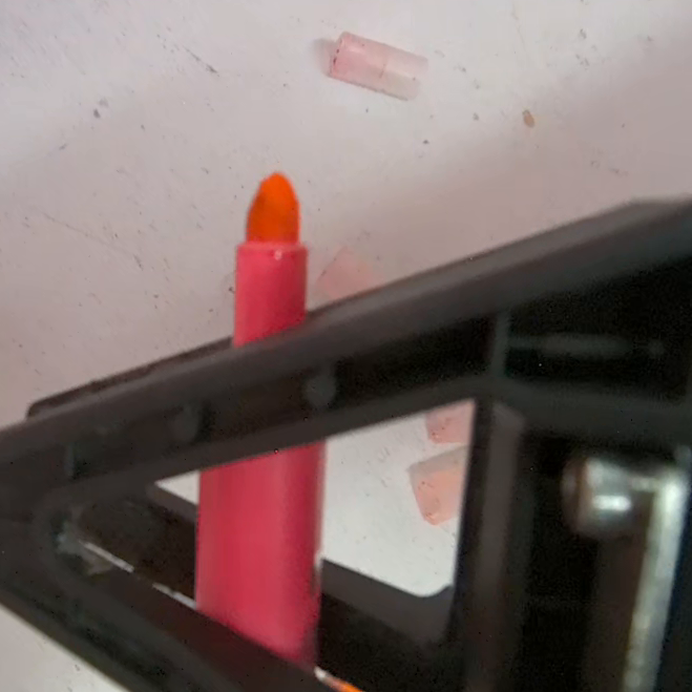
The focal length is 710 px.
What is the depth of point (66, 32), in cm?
25.7
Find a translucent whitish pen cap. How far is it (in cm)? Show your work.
Pixel: (367, 63)
Opposite edges: (334, 53), (419, 80)
Size in pixels = sqrt((419 - 334)**2 + (80 - 53)**2) = 89 px
Physical size ~ 3.6 cm
Distance = focal length * physical size / size in pixels = 710 * 3.6 / 89 = 28.7 cm
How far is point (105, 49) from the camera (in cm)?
25.9
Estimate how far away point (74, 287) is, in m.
0.23
